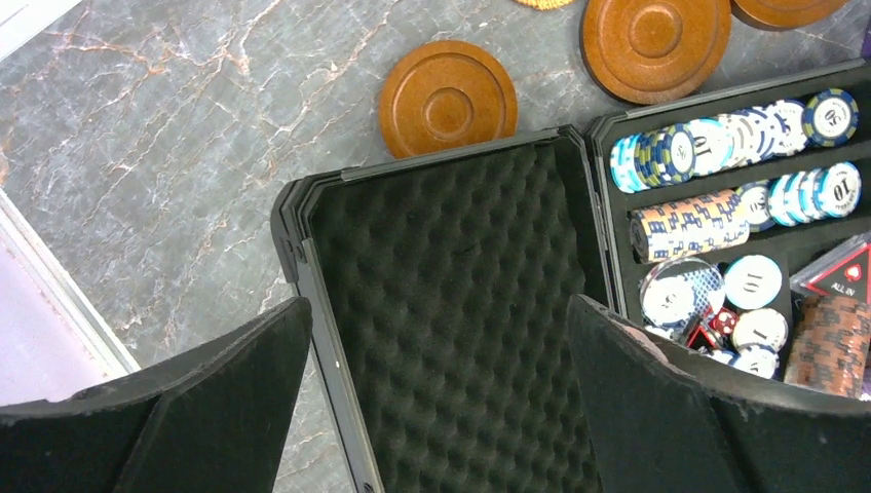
Question: Between the brown wooden coaster at column 449, row 98 and the black case at column 409, row 384, which sits closer to the tool tip?
Answer: The black case

